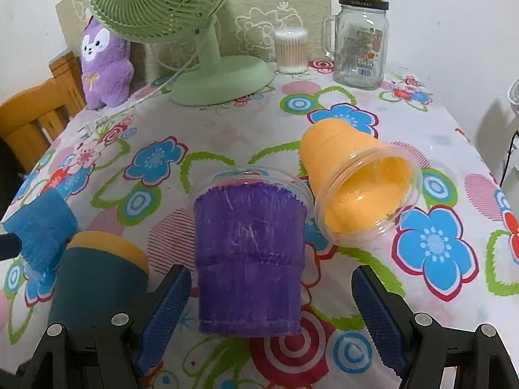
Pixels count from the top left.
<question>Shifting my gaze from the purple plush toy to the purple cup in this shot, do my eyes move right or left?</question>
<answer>Right</answer>
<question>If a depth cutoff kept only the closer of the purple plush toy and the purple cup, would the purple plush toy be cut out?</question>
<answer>Yes</answer>
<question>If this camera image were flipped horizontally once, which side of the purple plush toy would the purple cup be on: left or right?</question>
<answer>Left</answer>
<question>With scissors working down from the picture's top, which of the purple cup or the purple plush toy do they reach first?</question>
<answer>The purple plush toy</answer>
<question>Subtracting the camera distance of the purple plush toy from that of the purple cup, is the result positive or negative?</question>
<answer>Negative</answer>
